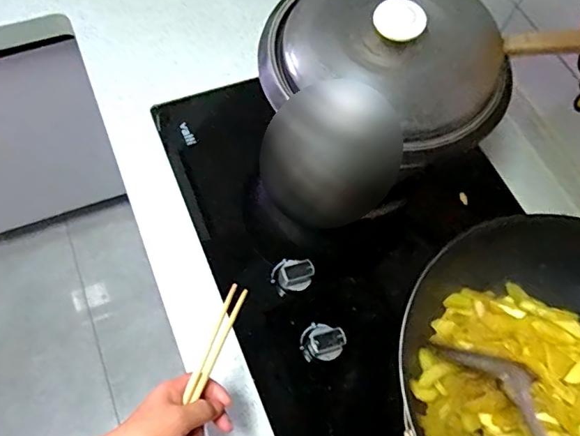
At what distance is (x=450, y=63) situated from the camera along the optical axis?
56.5 cm

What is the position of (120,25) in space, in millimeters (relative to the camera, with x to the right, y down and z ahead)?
(-299, -335, 871)

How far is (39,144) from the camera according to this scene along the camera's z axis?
1181 mm

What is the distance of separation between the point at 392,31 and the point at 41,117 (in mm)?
869

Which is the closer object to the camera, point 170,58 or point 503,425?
point 503,425

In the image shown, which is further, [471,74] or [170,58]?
[170,58]

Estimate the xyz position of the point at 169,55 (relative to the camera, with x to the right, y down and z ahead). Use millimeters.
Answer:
(-205, -270, 841)

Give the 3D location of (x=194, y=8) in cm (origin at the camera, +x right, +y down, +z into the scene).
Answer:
(-17.1, -36.5, 89.3)

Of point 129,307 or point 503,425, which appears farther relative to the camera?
point 129,307

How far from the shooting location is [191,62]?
83.9 cm

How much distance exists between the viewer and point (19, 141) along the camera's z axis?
1.154 metres

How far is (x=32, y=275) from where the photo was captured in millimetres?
1400

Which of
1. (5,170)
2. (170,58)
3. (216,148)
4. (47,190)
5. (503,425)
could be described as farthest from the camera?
(47,190)

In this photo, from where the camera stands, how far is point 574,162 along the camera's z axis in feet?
2.550

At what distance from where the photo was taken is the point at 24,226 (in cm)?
139.6

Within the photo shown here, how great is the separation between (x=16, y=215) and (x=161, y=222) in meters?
0.843

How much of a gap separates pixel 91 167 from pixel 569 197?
109.3 cm

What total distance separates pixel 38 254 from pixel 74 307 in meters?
0.194

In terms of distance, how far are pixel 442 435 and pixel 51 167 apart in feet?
3.756

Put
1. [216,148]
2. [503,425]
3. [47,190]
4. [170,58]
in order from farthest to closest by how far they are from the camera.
1. [47,190]
2. [170,58]
3. [216,148]
4. [503,425]

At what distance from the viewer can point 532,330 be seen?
0.565 meters

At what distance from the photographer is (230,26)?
2.871 ft

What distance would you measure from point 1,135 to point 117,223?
457mm
